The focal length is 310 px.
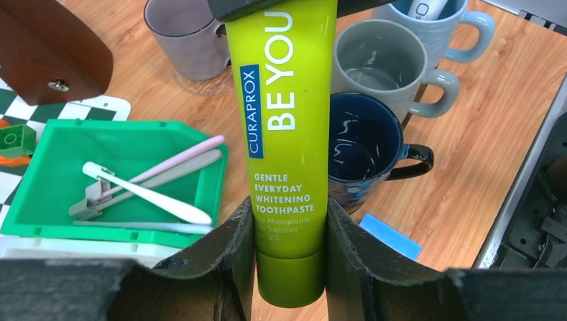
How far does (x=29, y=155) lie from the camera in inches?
15.55

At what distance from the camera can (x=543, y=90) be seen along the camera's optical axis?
0.397m

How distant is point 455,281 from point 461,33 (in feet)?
1.672

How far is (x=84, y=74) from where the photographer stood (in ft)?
1.324

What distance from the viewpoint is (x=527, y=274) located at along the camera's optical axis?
0.033 meters

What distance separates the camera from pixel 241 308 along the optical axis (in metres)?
0.086

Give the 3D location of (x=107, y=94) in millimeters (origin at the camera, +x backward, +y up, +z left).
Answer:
(-435, 91, 241)

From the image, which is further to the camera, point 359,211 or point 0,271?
point 359,211

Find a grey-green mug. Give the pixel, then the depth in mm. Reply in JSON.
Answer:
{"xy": [376, 64], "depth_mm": 352}

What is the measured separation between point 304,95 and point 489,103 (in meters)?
0.397

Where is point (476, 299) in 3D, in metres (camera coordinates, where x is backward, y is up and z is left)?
(-0.032, -0.015, -0.021)

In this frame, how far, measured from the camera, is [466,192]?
351 millimetres

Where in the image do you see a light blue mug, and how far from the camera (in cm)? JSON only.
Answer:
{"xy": [445, 21], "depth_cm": 31.0}

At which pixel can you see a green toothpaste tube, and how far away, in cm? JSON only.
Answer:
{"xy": [283, 136], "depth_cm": 10.5}

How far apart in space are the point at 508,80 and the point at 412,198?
224 mm

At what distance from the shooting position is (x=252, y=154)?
0.360ft

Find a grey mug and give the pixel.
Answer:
(186, 29)

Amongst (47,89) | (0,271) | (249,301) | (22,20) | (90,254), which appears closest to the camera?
(0,271)

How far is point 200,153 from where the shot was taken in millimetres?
329

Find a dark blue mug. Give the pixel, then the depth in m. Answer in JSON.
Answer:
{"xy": [362, 146], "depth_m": 0.335}

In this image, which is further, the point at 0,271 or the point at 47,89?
the point at 47,89

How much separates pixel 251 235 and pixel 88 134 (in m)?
0.299
